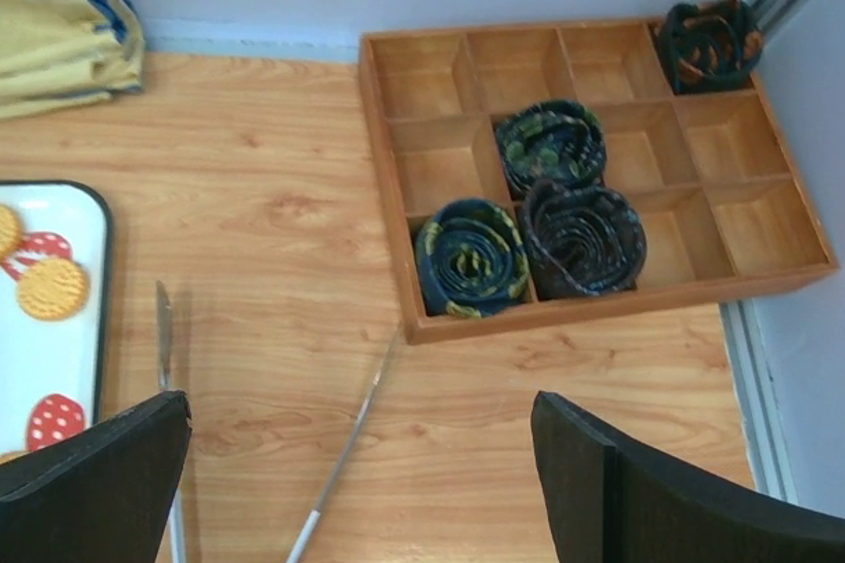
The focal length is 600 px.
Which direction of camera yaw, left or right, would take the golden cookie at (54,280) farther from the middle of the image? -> right
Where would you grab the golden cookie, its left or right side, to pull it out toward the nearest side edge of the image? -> left
